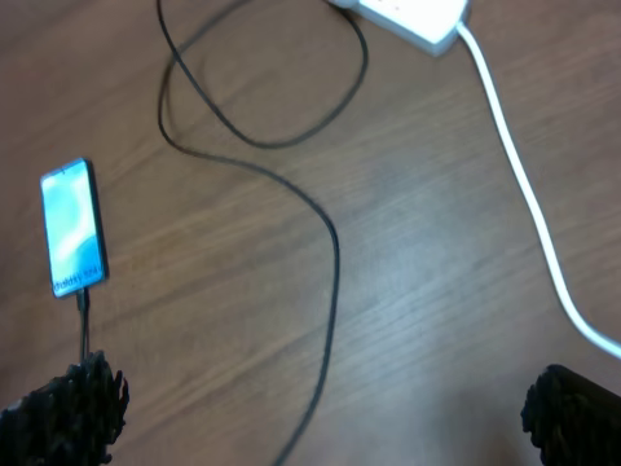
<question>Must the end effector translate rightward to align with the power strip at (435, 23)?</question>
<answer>Yes</answer>
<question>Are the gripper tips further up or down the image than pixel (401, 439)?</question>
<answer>Up</answer>
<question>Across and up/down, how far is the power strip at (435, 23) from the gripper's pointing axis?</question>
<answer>Right by 0.094 meters, up by 0.086 meters</answer>
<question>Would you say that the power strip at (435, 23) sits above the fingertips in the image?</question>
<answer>Yes</answer>
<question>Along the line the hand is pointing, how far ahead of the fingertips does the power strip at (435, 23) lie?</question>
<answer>0.380 meters</answer>
